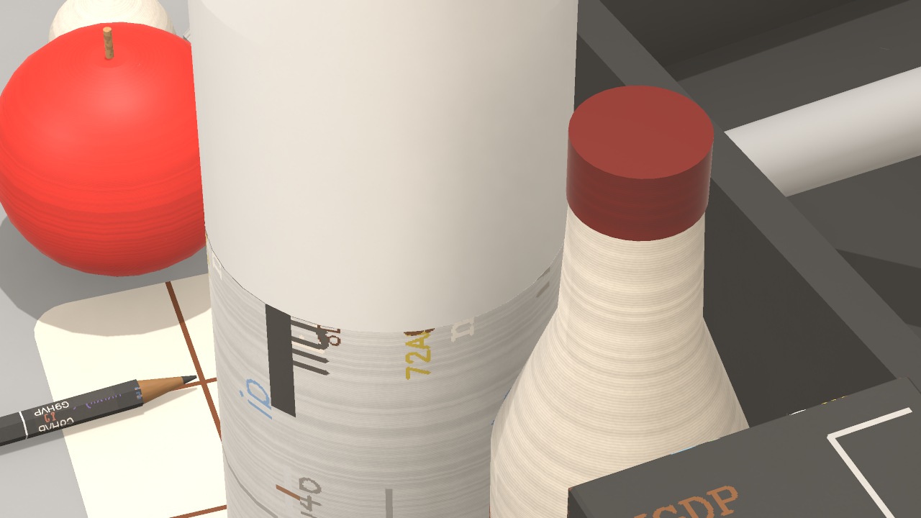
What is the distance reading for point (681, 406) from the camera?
2.014 ft

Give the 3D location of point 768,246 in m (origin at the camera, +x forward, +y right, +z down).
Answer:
(0.725, 0.079, -0.003)

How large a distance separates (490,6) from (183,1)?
41.0 cm

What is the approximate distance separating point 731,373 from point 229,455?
0.474ft

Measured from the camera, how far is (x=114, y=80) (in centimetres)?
84.5

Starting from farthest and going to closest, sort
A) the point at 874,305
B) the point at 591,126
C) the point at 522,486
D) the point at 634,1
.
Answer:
the point at 634,1, the point at 874,305, the point at 522,486, the point at 591,126

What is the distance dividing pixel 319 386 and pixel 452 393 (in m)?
0.031

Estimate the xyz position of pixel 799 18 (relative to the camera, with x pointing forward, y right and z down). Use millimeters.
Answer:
(981, 117, -84)

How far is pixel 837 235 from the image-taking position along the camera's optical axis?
0.900 m

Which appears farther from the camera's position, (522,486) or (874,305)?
(874,305)

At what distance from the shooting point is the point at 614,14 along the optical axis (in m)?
0.935

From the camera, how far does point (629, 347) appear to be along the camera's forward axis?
603 millimetres

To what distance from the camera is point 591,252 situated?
0.591m

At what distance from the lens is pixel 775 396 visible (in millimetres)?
750

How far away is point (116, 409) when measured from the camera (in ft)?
2.754

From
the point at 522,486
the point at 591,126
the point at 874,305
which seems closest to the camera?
the point at 591,126

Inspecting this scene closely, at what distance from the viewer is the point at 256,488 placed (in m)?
0.705

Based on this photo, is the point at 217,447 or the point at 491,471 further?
the point at 217,447

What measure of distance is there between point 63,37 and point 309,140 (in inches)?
10.78

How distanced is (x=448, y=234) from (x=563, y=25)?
5.3cm

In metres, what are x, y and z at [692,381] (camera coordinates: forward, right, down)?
(0.614, 0.050, 0.027)

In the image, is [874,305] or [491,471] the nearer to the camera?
[491,471]

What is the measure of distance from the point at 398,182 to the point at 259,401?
8.9 centimetres
